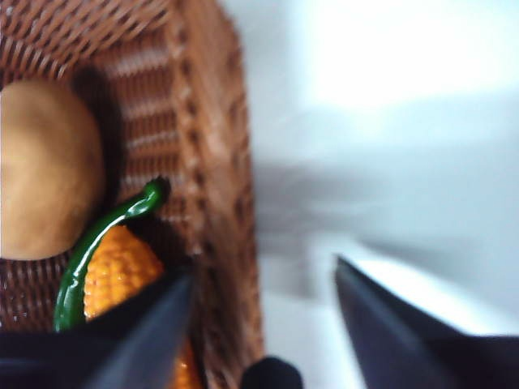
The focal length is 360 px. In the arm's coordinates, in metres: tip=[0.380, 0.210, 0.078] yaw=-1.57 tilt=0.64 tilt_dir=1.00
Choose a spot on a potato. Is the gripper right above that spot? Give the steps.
Potato: at (45, 170)
Going straight down, the gripper lands at: (324, 256)
Gap right in the image ≈ -0.104 m
Gap up in the image ≈ 0.036 m
Image right, in the arm's axes = (cos(yaw), sin(yaw)) = (cos(-1.57), sin(-1.57)) = (0.001, -1.000)
Image up, in the arm's axes = (-sin(yaw), cos(yaw)) = (1.000, 0.001)
Move = gap right × image right + gap up × image up = -0.104 × (0.001, -1.000) + 0.036 × (1.000, 0.001) = (0.036, 0.104) m
New position = tip + move = (0.380, 0.210) + (0.036, 0.104) = (0.416, 0.314) m
Length of the move = √(0.036² + 0.104²) = 0.110 m
Lined up (within 0.02 m)? 0.110 ≥ 0.02, so no
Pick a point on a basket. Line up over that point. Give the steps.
Basket: at (207, 121)
Going straight down, the gripper lands at: (324, 256)
Gap right in the image ≈ -0.009 m
Gap up in the image ≈ 0.051 m
Image right, in the arm's axes = (cos(yaw), sin(yaw)) = (cos(-1.57), sin(-1.57)) = (0.001, -1.000)
Image up, in the arm's axes = (-sin(yaw), cos(yaw)) = (1.000, 0.001)
Move = gap right × image right + gap up × image up = -0.009 × (0.001, -1.000) + 0.051 × (1.000, 0.001) = (0.051, 0.009) m
New position = tip + move = (0.380, 0.210) + (0.051, 0.009) = (0.431, 0.219) m
Length of the move = √(0.051² + 0.009²) = 0.052 m
Lined up before the move (within 0.02 m)? 0.052 ≥ 0.02, so no
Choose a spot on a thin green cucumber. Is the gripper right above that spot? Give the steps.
Thin green cucumber: at (104, 228)
Going straight down, the gripper lands at: (324, 256)
Gap right in the image ≈ -0.100 m
Gap up in the image ≈ 0.008 m
Image right, in the arm's axes = (cos(yaw), sin(yaw)) = (cos(-1.57), sin(-1.57)) = (0.001, -1.000)
Image up, in the arm's axes = (-sin(yaw), cos(yaw)) = (1.000, 0.001)
Move = gap right × image right + gap up × image up = -0.100 × (0.001, -1.000) + 0.008 × (1.000, 0.001) = (0.008, 0.100) m
New position = tip + move = (0.380, 0.210) + (0.008, 0.100) = (0.388, 0.310) m
Length of the move = √(0.008² + 0.100²) = 0.100 m
Lined up (within 0.02 m)? 0.100 ≥ 0.02, so no
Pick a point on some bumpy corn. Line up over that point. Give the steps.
Bumpy corn: at (122, 276)
Going straight down, the gripper lands at: (324, 256)
Gap right in the image ≈ -0.072 m
Gap up in the image ≈ -0.009 m
Image right, in the arm's axes = (cos(yaw), sin(yaw)) = (cos(-1.57), sin(-1.57)) = (0.001, -1.000)
Image up, in the arm's axes = (-sin(yaw), cos(yaw)) = (1.000, 0.001)
Move = gap right × image right + gap up × image up = -0.072 × (0.001, -1.000) + (-0.009) × (1.000, 0.001) = (-0.009, 0.072) m
New position = tip + move = (0.380, 0.210) + (-0.009, 0.072) = (0.371, 0.282) m
Length of the move = √((-0.009)² + 0.072²) = 0.073 m
Lined up before the move (within 0.02 m)? 0.073 ≥ 0.02, so no
